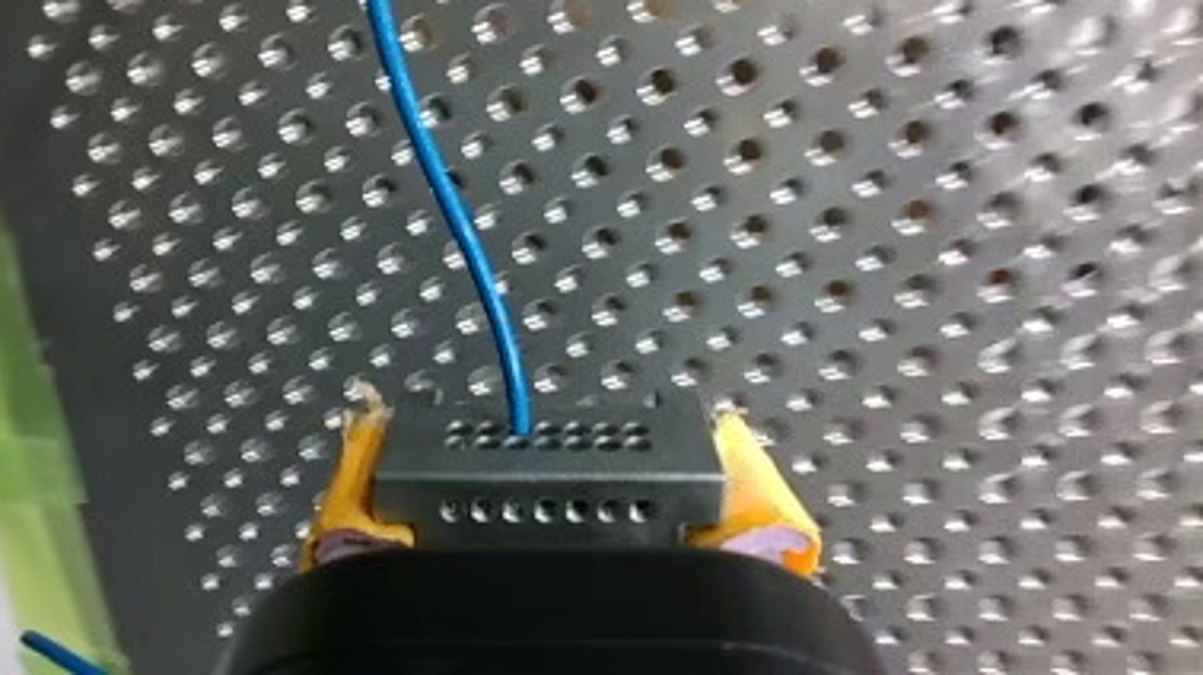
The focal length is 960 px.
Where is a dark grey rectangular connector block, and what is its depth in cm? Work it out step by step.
Position in the image: (609, 479)
Opposite edges: (376, 479), (719, 468)
Size in the image = √((719 − 376)² + (479 − 468)²) = 343 px
True size ≈ 4.2 cm
Depth = focal length × true size / size in the image = 960 × 4.2 / 343 = 11.8 cm
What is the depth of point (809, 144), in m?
0.243
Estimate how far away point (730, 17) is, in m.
0.235
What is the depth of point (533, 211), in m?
0.262
